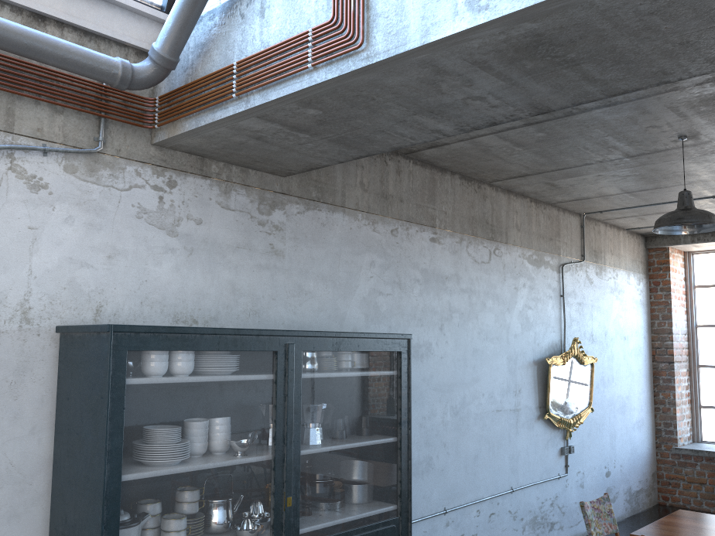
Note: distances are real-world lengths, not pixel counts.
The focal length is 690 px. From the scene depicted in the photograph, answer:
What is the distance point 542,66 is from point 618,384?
23.5 ft

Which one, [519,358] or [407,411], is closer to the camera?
[407,411]

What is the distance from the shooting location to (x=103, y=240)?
3917 mm

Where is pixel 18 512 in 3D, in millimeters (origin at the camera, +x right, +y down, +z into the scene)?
(-1732, 1248, 3460)

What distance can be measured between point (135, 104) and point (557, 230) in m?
5.55

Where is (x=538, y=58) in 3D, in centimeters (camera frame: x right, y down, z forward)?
(77, -89, 294)

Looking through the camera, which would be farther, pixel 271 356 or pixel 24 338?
pixel 271 356

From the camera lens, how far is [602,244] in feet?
30.0

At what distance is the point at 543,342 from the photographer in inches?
305

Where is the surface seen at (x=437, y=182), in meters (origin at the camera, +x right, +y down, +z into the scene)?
(0.75, -0.80, 6.44)

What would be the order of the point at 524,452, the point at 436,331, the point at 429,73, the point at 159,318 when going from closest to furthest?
1. the point at 429,73
2. the point at 159,318
3. the point at 436,331
4. the point at 524,452

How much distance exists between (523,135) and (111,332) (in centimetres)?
365

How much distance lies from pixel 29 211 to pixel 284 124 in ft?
4.73

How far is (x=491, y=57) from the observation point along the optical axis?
293 cm

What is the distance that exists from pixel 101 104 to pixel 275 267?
1.60 meters

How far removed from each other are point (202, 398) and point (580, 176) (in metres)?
4.69

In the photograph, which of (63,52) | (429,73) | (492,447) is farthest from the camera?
(492,447)

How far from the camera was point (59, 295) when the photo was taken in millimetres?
3705

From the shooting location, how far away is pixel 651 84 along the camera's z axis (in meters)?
3.23

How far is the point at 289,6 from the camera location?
3.41 m

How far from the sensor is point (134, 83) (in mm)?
3816

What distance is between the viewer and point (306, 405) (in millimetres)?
4232

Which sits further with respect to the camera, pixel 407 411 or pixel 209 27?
pixel 407 411
